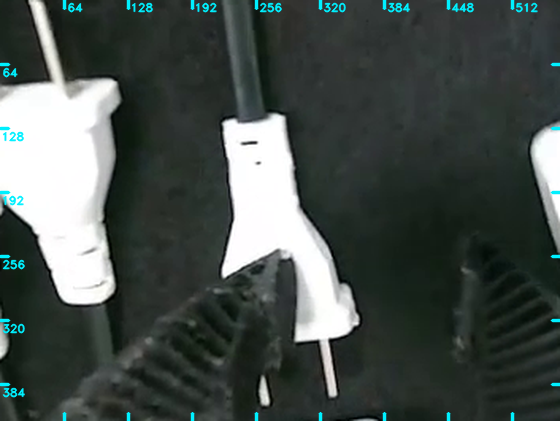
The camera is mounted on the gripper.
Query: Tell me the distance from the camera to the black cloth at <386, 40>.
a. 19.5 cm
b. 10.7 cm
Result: b
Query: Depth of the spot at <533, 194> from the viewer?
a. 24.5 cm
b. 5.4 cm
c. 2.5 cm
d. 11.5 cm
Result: d
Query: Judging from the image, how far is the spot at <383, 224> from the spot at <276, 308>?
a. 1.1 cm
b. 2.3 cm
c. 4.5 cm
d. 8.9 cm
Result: b
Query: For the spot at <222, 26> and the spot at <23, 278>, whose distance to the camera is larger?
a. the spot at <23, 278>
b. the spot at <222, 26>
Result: a
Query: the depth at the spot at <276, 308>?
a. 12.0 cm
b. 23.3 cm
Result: a
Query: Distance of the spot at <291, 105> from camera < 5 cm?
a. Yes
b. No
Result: b
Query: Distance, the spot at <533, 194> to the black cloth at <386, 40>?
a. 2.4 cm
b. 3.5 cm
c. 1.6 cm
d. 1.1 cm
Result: b
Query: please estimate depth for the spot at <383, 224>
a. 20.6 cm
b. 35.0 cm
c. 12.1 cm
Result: c
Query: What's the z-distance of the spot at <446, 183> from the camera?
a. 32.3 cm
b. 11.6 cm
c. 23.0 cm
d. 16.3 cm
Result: b
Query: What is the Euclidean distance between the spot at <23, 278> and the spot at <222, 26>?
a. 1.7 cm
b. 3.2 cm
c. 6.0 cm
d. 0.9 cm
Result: c
